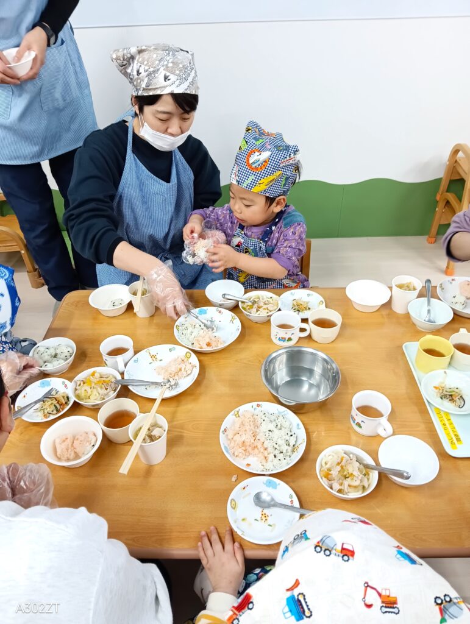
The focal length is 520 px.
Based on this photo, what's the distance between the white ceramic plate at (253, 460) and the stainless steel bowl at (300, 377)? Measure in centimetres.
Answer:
27.7 cm.
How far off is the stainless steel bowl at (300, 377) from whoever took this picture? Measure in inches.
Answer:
48.7 in.
